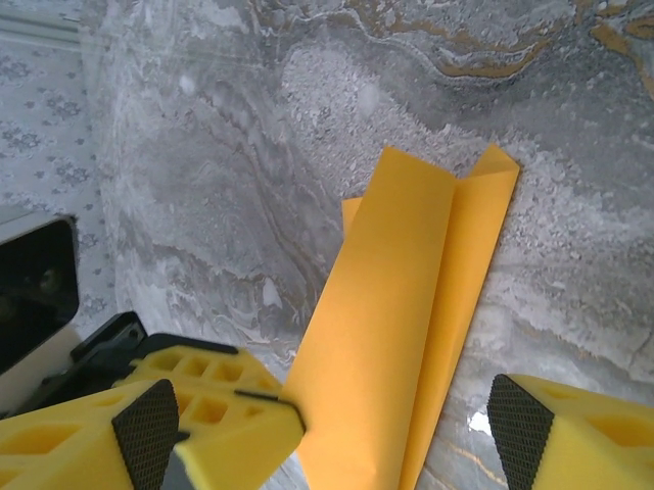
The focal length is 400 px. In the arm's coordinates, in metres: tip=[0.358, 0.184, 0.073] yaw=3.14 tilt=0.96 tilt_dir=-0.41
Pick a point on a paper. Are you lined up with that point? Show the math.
Paper: pixel (371, 375)
Spot straight below the gripper: (479, 338)
Gap right in the image ~ -0.018 m
Gap up in the image ~ -0.010 m
Image right, in the arm's axes = (cos(yaw), sin(yaw)) = (cos(3.14), sin(3.14)) = (-1.000, 0.002)
Image up, in the arm's axes = (-sin(yaw), cos(yaw)) = (-0.002, -1.000)
Move = gap right * image right + gap up * image up = -0.018 * (-1.000, 0.002) + (-0.010) * (-0.002, -1.000) = (0.018, 0.010) m
New position = tip + move = (0.358, 0.184) + (0.018, 0.010) = (0.376, 0.194) m
Length of the move = sqrt(0.018**2 + 0.010**2) = 0.021 m
Lined up (within 0.02 m)? 0.021 >= 0.02, so no
